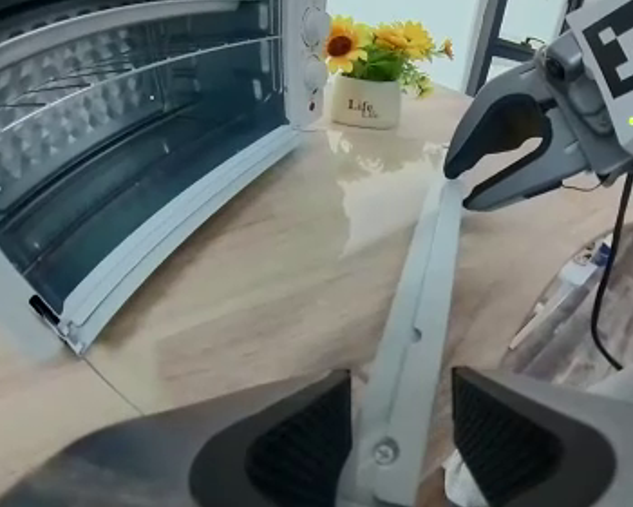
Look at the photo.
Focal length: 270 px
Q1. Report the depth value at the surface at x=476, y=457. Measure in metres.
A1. 0.070 metres.

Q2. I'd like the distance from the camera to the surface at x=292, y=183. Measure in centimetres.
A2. 30.7 centimetres.

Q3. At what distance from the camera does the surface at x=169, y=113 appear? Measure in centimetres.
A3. 41.9 centimetres.

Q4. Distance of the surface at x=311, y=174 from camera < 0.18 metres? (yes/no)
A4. No.

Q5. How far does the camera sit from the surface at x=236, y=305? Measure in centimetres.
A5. 20.4 centimetres.

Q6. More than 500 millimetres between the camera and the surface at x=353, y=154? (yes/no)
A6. No.

